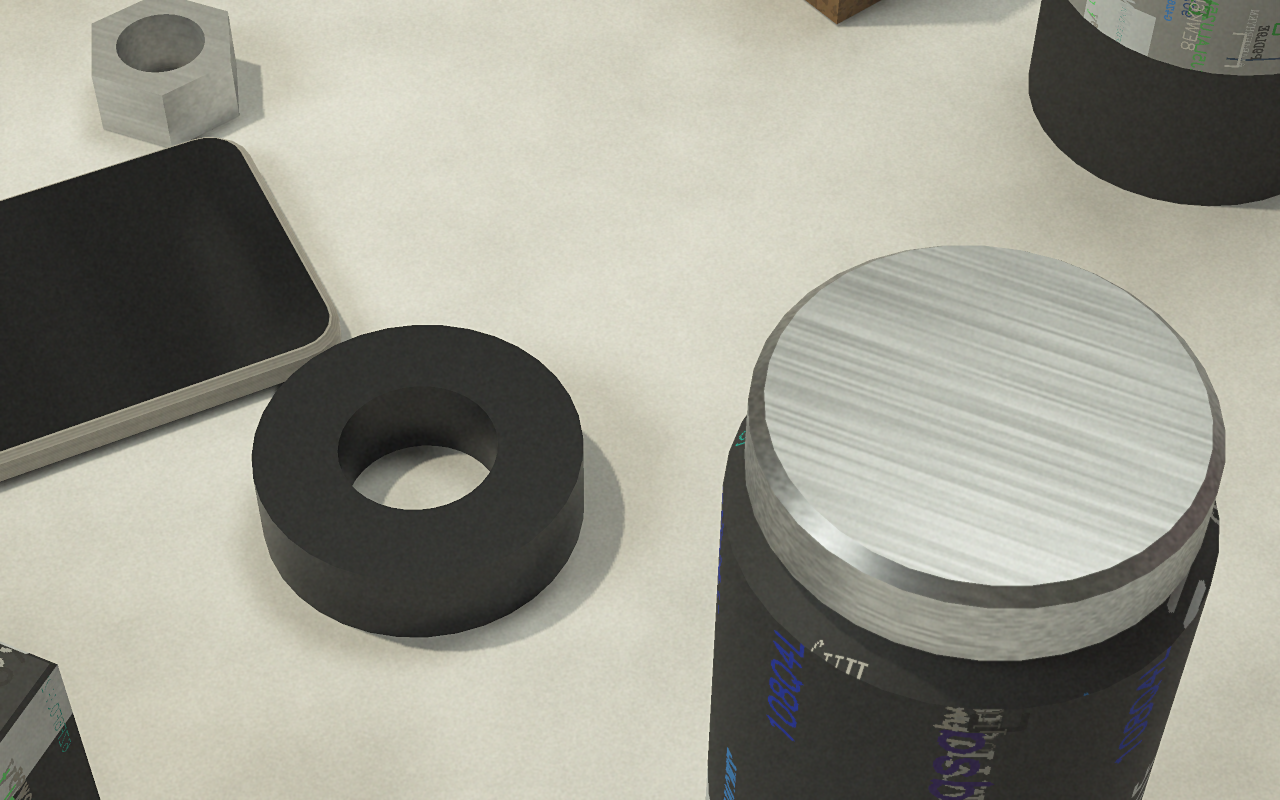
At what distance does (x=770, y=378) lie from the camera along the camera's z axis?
306 millimetres

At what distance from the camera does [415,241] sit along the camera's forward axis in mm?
536

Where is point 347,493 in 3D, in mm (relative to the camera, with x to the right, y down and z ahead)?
(-57, 18, 464)

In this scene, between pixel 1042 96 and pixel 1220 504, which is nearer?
pixel 1220 504

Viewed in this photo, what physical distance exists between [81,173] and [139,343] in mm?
65

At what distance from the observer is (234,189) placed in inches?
21.04

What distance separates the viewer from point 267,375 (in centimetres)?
50.2

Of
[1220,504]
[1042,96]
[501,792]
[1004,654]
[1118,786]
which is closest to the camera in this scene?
[1004,654]

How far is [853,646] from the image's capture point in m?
0.30

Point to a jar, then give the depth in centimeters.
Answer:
[961, 537], 28.9 centimeters

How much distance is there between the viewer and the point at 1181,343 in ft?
1.02

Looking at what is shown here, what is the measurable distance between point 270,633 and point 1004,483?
0.21 m

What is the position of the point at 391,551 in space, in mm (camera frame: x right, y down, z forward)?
(-48, 29, 455)

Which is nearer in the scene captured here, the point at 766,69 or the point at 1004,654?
the point at 1004,654

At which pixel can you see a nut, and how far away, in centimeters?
(171, 93), 54.3 centimeters

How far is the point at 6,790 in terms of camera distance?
1.239 feet

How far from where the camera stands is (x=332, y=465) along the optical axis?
46.8 cm

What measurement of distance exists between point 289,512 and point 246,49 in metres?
0.16

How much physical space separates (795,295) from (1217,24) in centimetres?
10.8
